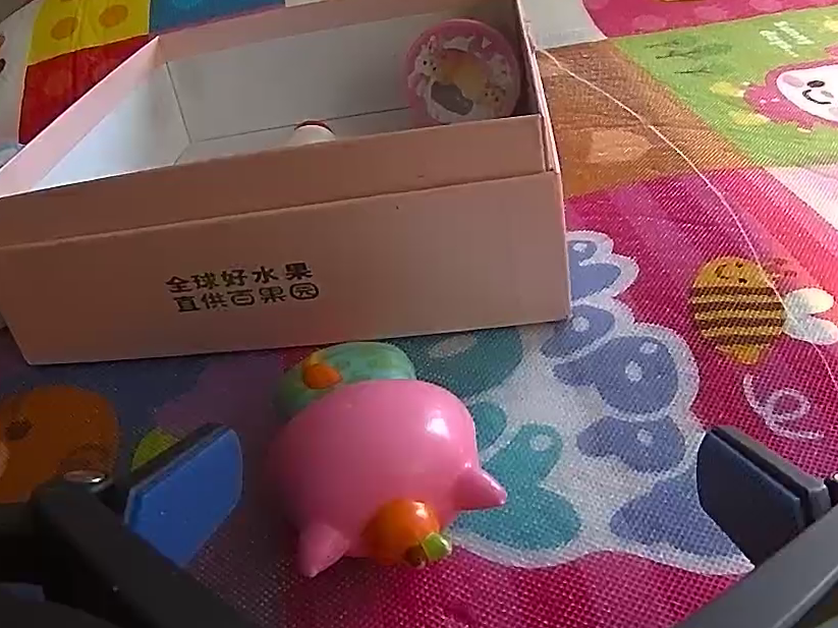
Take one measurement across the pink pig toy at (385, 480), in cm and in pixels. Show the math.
Physical span ≈ 4.2 cm
Edges: (354, 383), (413, 566)
Span in the image = √((413 - 354)² + (566 - 383)²) = 192 px
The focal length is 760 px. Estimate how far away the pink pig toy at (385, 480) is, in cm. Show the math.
Depth = focal length × physical span / span in the image = 760 × 4.2 / 192 = 16.6 cm
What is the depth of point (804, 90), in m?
0.374
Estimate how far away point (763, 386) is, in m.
0.192
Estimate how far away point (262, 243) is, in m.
0.213
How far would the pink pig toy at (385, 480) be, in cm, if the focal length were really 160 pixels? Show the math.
Depth = focal length × physical span / span in the image = 160 × 4.2 / 192 = 3.5 cm
